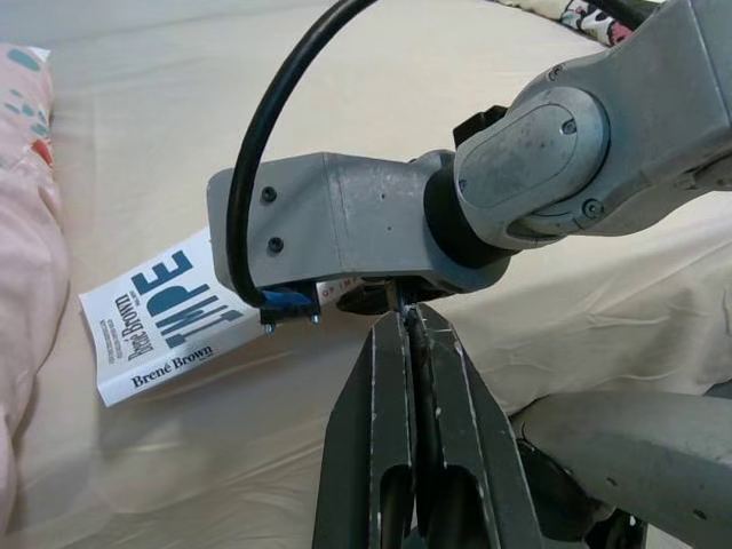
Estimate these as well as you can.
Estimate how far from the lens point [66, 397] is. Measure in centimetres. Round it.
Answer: about 25 cm
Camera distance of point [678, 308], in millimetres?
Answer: about 325 mm
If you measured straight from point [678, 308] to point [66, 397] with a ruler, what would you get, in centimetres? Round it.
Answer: about 38 cm
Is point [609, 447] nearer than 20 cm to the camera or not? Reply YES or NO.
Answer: NO
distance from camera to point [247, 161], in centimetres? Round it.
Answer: about 14 cm
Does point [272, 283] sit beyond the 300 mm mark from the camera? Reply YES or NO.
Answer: NO
